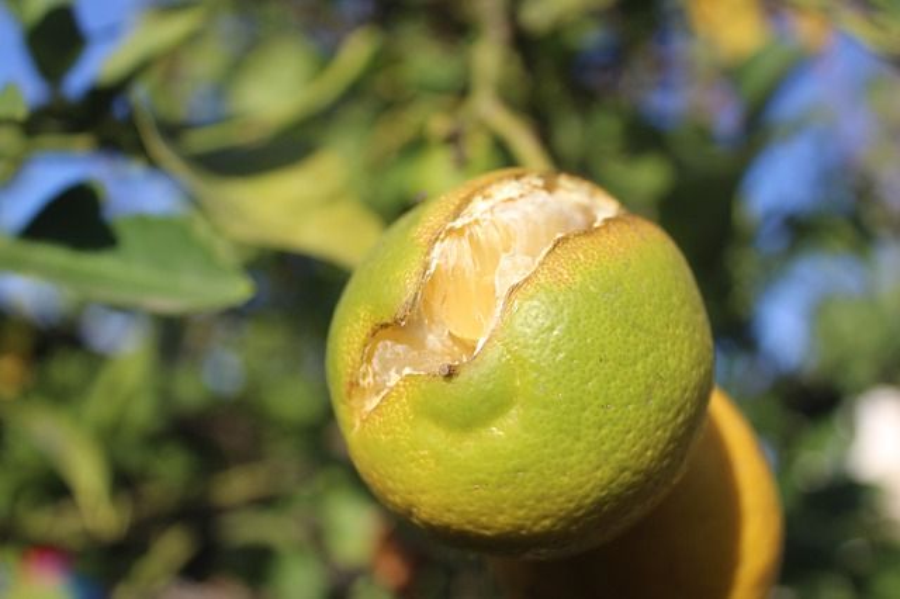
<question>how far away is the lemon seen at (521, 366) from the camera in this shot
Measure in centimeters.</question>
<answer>Approx. 25.2 cm.</answer>
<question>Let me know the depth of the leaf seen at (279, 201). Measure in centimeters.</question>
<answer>Approx. 37.0 cm.</answer>
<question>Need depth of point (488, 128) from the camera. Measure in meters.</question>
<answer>Approx. 0.371 m.</answer>
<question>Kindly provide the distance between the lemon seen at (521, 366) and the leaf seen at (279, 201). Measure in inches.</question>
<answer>Approx. 5.3 in.</answer>
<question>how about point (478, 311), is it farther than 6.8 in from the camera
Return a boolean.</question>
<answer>True</answer>
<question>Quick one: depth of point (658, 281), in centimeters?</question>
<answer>Approx. 26.2 cm.</answer>
